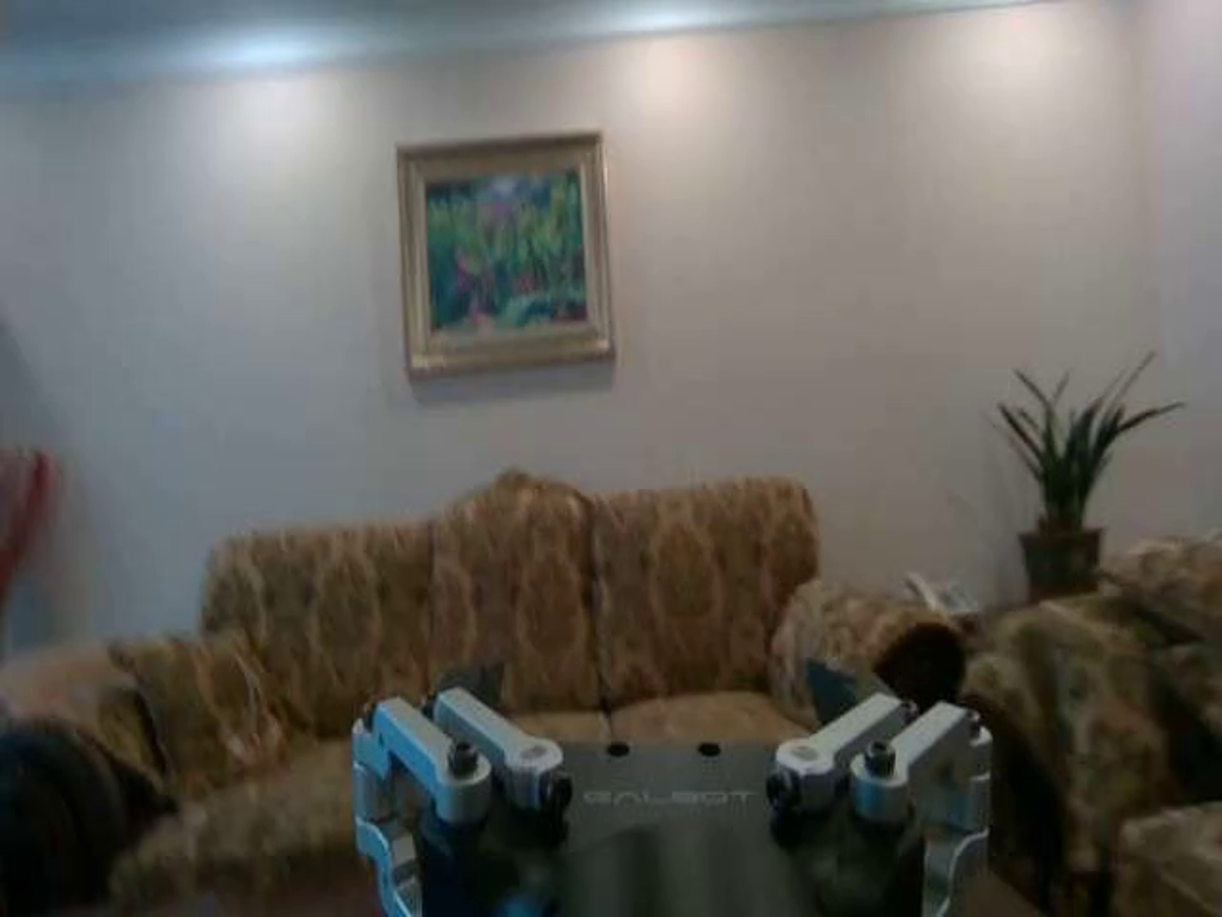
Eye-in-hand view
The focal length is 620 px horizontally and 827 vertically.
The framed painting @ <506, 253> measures 0.77m across.
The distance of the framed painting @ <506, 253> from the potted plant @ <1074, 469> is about 2.09m.
